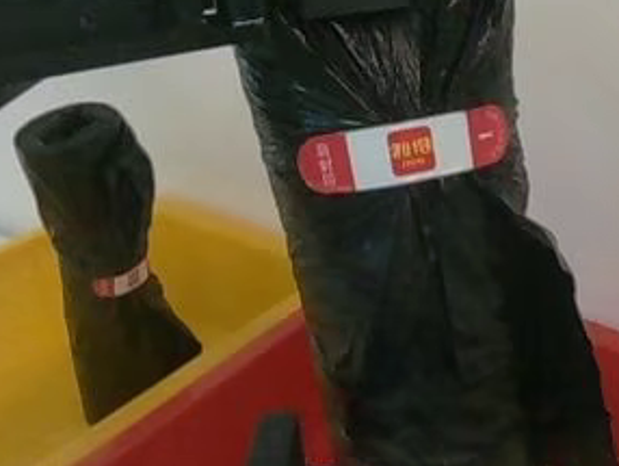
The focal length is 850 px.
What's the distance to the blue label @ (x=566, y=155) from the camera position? I don't see a blue label.
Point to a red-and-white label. (x=403, y=148)
